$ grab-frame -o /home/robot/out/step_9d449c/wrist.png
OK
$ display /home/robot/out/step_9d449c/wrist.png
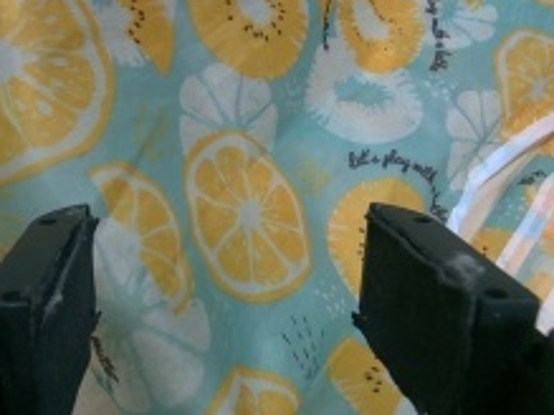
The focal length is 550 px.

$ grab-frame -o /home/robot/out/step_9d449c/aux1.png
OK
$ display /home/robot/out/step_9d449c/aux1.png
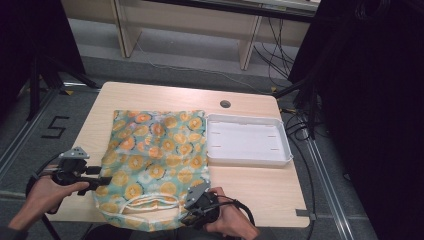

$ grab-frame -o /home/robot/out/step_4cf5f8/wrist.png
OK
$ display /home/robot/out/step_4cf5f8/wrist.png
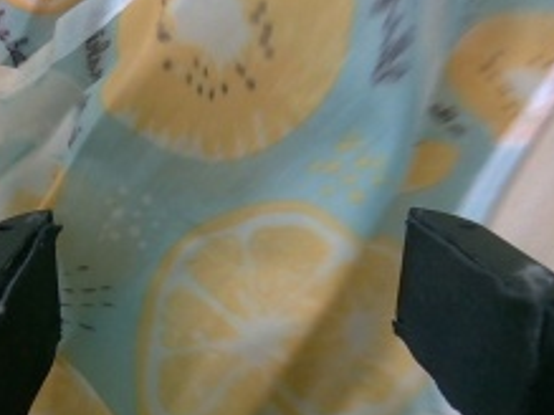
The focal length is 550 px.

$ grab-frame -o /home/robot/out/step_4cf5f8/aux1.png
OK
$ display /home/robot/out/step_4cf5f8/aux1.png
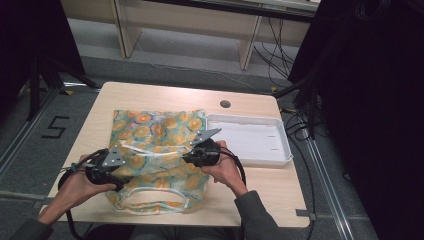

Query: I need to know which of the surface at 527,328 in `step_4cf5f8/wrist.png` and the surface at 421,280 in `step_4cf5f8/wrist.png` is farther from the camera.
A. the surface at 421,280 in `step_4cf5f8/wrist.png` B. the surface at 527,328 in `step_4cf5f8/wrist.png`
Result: A. the surface at 421,280 in `step_4cf5f8/wrist.png`
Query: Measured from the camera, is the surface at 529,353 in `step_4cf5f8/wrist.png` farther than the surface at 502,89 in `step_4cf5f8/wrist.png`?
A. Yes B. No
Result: B. No
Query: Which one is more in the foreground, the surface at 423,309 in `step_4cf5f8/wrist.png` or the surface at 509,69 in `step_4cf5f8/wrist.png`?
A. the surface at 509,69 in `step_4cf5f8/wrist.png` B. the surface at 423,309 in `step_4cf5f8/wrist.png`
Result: B. the surface at 423,309 in `step_4cf5f8/wrist.png`
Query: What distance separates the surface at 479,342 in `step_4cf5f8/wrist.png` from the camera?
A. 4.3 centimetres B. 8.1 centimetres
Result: B. 8.1 centimetres
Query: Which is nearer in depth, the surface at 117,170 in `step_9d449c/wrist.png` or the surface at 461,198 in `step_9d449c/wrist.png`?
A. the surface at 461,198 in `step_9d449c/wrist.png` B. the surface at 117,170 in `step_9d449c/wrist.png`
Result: B. the surface at 117,170 in `step_9d449c/wrist.png`
